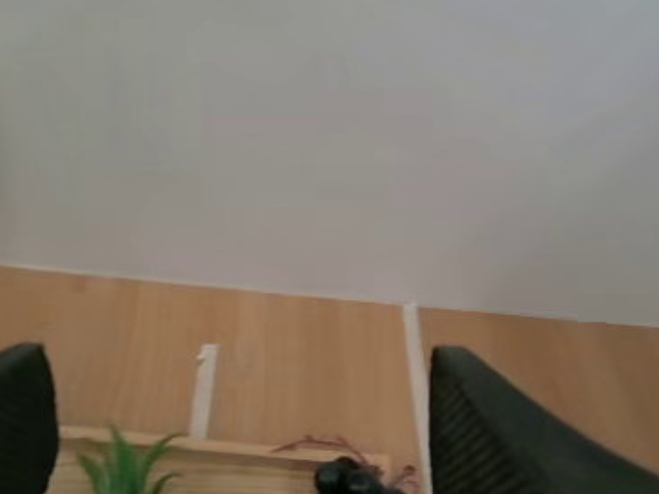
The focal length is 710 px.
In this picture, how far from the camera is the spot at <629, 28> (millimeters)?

The camera is 424mm from the spot at <629, 28>.

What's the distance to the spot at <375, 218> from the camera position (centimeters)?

Roughly 54.0cm.

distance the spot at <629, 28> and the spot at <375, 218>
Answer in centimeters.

22.0cm

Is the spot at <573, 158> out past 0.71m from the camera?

No

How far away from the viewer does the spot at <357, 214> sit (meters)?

That's 0.537m.

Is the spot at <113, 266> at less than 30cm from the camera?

No

